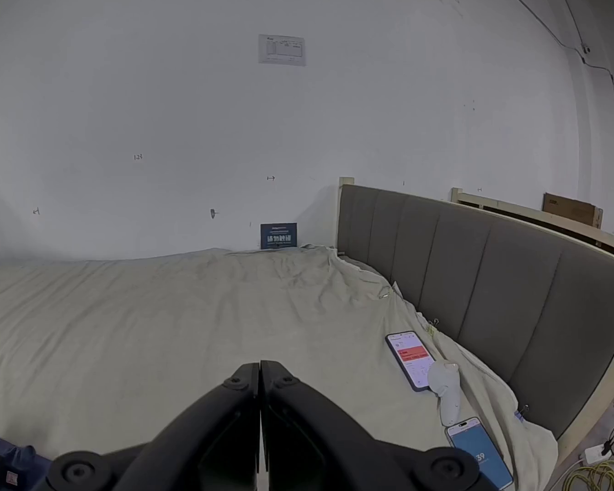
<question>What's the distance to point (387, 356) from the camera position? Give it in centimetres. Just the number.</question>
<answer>49.7</answer>
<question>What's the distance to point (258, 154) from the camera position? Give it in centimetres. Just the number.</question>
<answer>111.3</answer>
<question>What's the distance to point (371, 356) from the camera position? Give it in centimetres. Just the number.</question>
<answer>49.9</answer>
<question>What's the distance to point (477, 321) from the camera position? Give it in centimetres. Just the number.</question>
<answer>44.9</answer>
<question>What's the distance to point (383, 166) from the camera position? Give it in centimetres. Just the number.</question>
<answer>130.7</answer>
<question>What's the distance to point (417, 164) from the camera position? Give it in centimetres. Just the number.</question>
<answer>136.7</answer>
